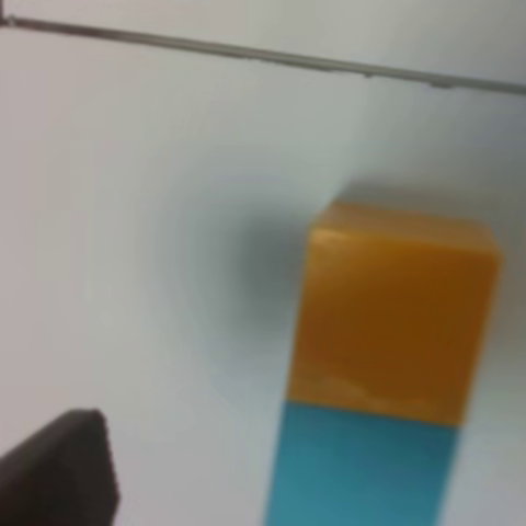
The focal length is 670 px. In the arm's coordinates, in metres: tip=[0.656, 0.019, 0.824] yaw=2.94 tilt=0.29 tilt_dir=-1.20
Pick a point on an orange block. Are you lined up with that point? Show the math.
Orange block: at (376, 358)
Where the gripper would land: (379, 380)
Error right in the picture ≈ 0.000 m
Error up in the picture ≈ 0.005 m
Picture right, in the arm's axes = (cos(yaw), sin(yaw)) = (cos(2.94), sin(2.94)) = (-0.980, 0.200)
Picture up, in the arm's axes = (-sin(yaw), cos(yaw)) = (-0.200, -0.980)
Move = error right × picture right + error up × picture up = 0.000 × (-0.980, 0.200) + 0.005 × (-0.200, -0.980) = (-0.001, -0.005) m
Target = tip + move = (0.656, 0.019) + (-0.001, -0.005) = (0.655, 0.014) m
Distance to move = √((-0.001)² + (-0.005)²) = 0.005 m
Lined up (within 0.02 m)? 0.005 < 0.02, so yes
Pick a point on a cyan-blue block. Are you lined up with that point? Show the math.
Cyan-blue block: at (352, 468)
Where the gripper would land: (379, 380)
Error right in the picture ≈ -0.006 m
Error up in the picture ≈ -0.022 m
Picture right, in the arm's axes = (cos(yaw), sin(yaw)) = (cos(2.94), sin(2.94)) = (-0.980, 0.200)
Picture up, in the arm's axes = (-sin(yaw), cos(yaw)) = (-0.200, -0.980)
Move = error right × picture right + error up × picture up = -0.006 × (-0.980, 0.200) + (-0.022) × (-0.200, -0.980) = (0.010, 0.020) m
Target = tip + move = (0.656, 0.019) + (0.010, 0.020) = (0.666, 0.039) m
Distance to move = √(0.010² + 0.020²) = 0.022 m
Lined up (within 0.02 m)? 0.022 ≥ 0.02, so no
